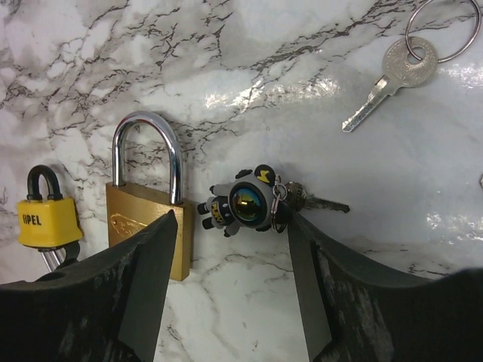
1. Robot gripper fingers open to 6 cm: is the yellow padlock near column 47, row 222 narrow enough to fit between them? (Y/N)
Y
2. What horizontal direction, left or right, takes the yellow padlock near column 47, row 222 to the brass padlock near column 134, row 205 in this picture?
right
